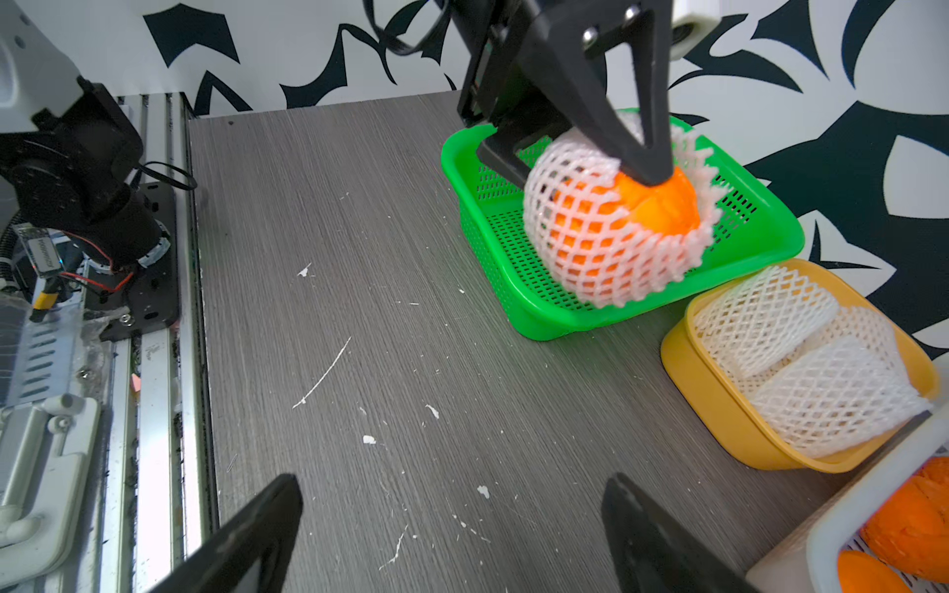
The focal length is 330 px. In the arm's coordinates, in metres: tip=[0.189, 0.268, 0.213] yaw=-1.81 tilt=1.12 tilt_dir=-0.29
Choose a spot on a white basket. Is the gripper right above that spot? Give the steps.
White basket: pixel (835, 529)
Going straight down, the gripper lands at: (427, 542)
Error right in the image ≈ 0.233 m
Error up in the image ≈ 0.003 m
Image right, in the arm's axes = (cos(yaw), sin(yaw)) = (cos(-1.81), sin(-1.81)) = (-0.237, -0.972)
Image up, in the arm's axes = (-sin(yaw), cos(yaw)) = (0.972, -0.237)
Move = error right * image right + error up * image up = 0.233 * (-0.237, -0.972) + 0.003 * (0.972, -0.237) = (-0.052, -0.227) m
Goal = tip + move = (0.189, 0.268) + (-0.052, -0.227) = (0.137, 0.041) m
Distance to move = sqrt((-0.052)^2 + (-0.227)^2) = 0.233 m
Lined up (within 0.02 m)? 0.233 >= 0.02, so no
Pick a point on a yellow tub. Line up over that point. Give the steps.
Yellow tub: pixel (723, 408)
Going straight down, the gripper lands at: (427, 542)
Error right in the image ≈ 0.260 m
Error up in the image ≈ 0.095 m
Image right, in the arm's axes = (cos(yaw), sin(yaw)) = (cos(-1.81), sin(-1.81)) = (-0.237, -0.972)
Image up, in the arm's axes = (-sin(yaw), cos(yaw)) = (0.972, -0.237)
Move = error right * image right + error up * image up = 0.260 * (-0.237, -0.972) + 0.095 * (0.972, -0.237) = (0.031, -0.275) m
Goal = tip + move = (0.189, 0.268) + (0.031, -0.275) = (0.220, -0.007) m
Distance to move = sqrt(0.031^2 + (-0.275)^2) = 0.277 m
Lined up before the move (within 0.02 m)? 0.277 >= 0.02, so no
